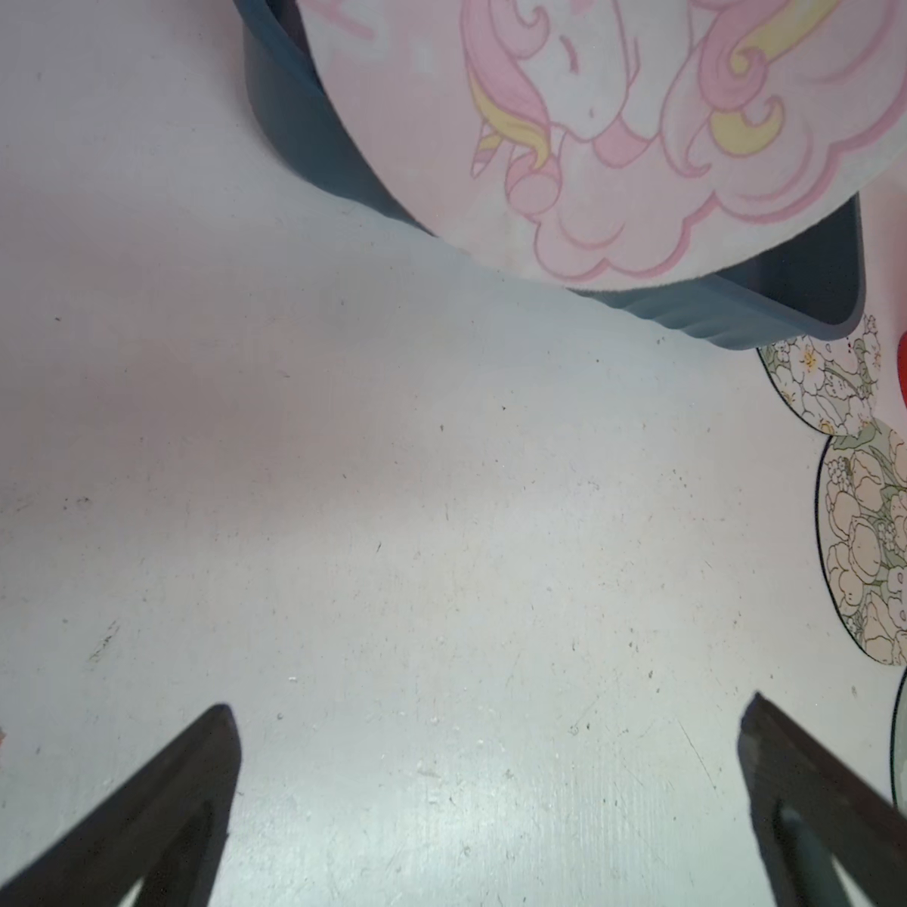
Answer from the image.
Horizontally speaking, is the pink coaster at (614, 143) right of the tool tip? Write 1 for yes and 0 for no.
1

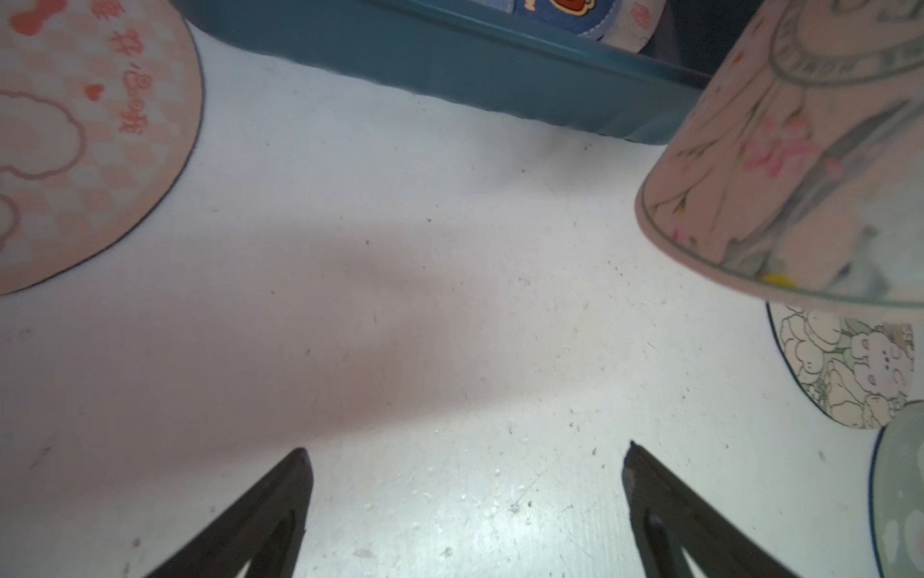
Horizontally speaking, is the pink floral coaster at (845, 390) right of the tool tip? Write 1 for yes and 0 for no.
1

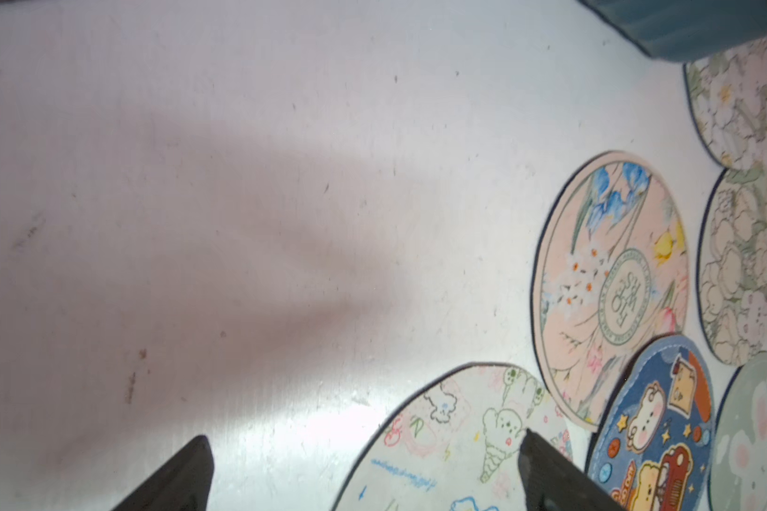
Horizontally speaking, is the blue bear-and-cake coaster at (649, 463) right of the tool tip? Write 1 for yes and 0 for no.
1

